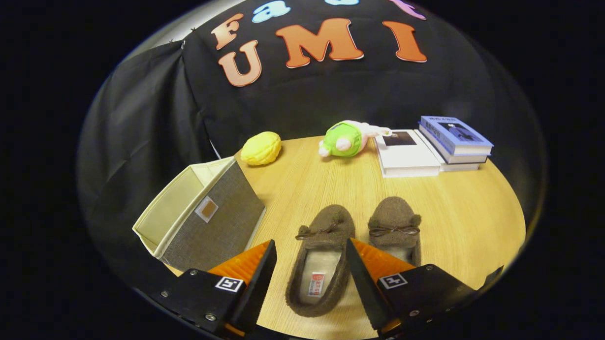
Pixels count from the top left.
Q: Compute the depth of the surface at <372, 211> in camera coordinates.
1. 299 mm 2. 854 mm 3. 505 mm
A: 1
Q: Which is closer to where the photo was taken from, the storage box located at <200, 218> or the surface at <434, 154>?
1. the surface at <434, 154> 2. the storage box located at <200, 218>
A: 2
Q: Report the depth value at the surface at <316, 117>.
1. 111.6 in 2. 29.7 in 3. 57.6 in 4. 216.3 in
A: 2
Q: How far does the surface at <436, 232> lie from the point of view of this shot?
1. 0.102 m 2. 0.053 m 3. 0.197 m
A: 3
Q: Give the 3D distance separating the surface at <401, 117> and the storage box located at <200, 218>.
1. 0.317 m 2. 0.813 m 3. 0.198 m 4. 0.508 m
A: 2
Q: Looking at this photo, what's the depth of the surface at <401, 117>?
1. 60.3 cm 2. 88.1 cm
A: 1
